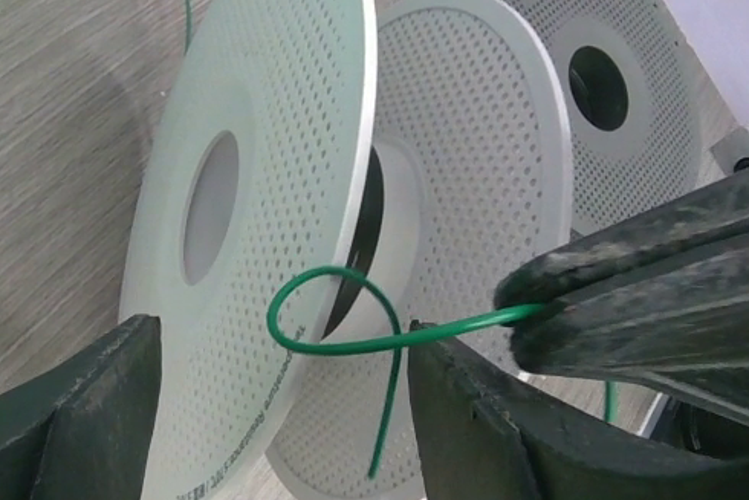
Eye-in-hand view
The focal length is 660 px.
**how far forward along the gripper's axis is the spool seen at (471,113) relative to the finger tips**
Approx. 8.3 cm

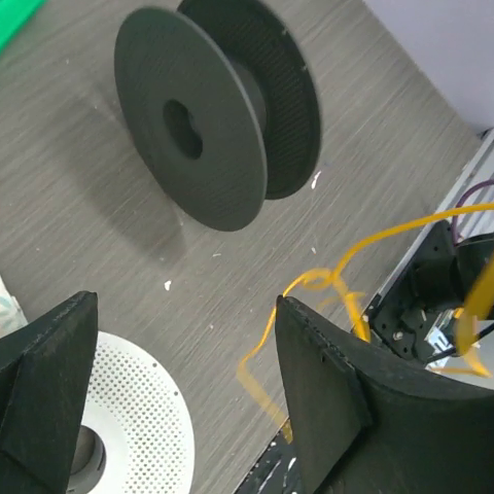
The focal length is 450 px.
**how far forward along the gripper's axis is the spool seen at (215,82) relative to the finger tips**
Approx. 20.7 cm

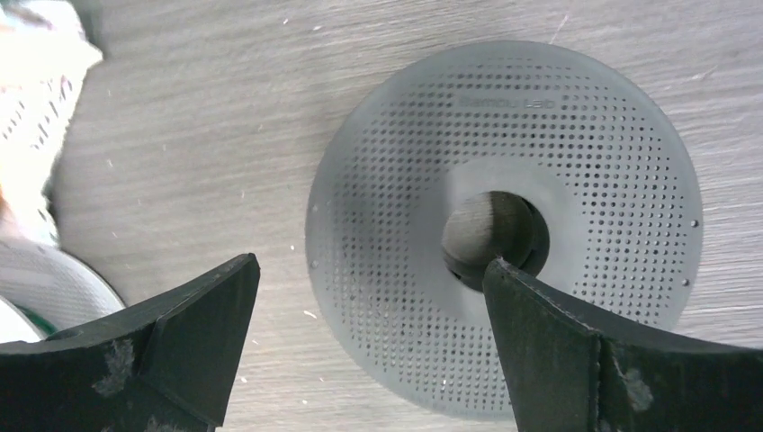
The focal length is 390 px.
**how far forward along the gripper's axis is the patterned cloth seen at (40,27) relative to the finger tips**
Approx. 16.5 cm

